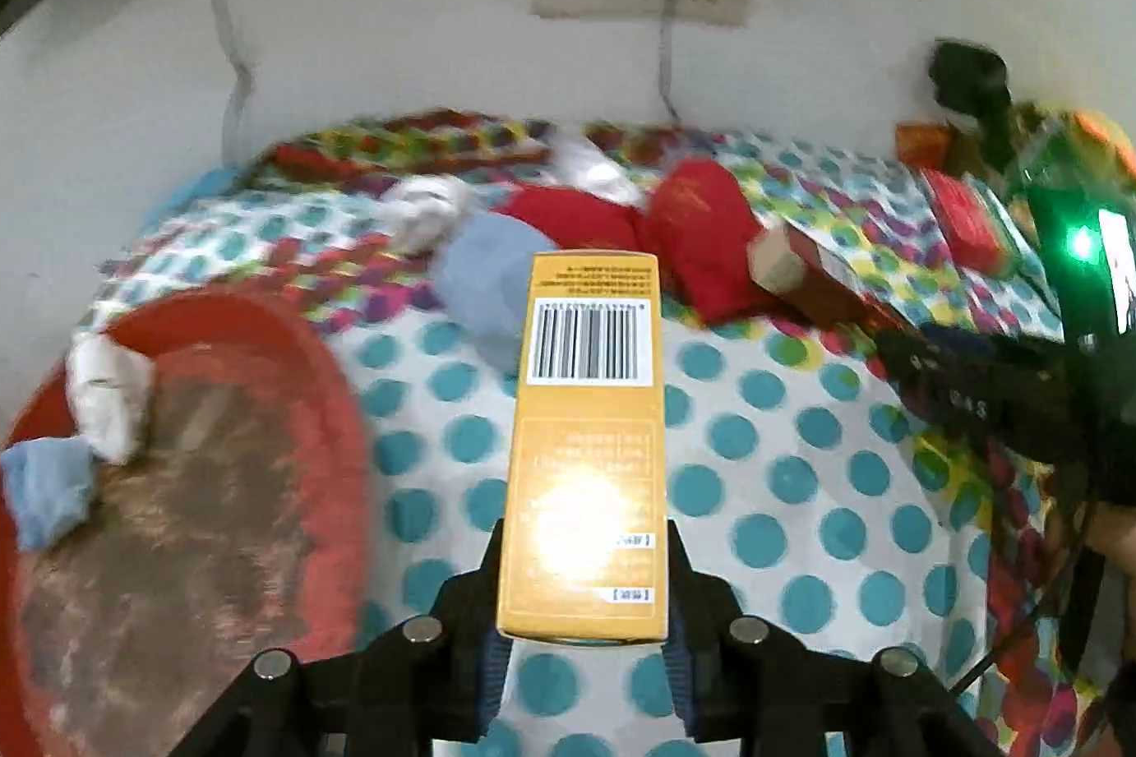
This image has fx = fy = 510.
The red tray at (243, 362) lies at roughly 24.8 cm from the camera.
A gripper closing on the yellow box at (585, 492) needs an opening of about 2.8 cm.
